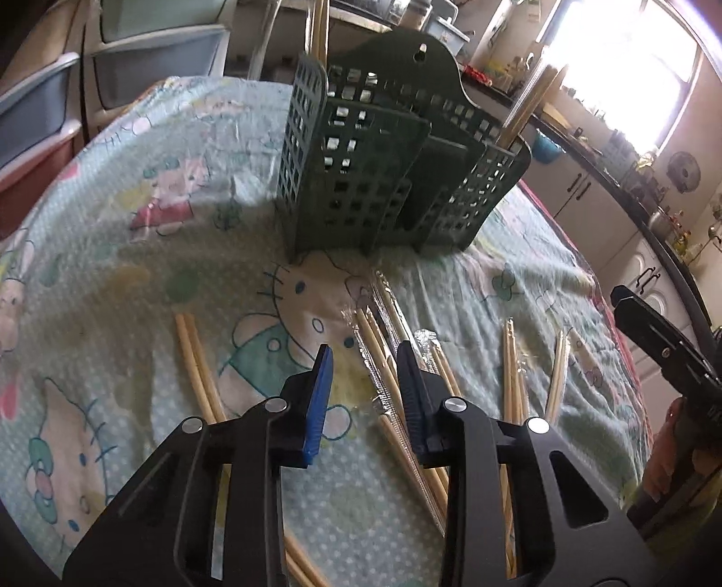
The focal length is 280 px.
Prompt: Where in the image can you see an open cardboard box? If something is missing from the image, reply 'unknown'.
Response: unknown

Prompt: Check: the point at (206,232) nearer than 8 centimetres to camera?
Response: no

Prompt: Can the camera see the green slotted holder right now?
Response: yes

Prompt: Kindly provide the distance between the point at (395,187) and the point at (553,99). Report lengths in centimetres.
Response: 197.4 centimetres

Prompt: Quick one: depth of the tablecloth at (136,190)? Report lengths in centimetres. If something is missing from the image, reply 'unknown'.
Response: 16.6 centimetres

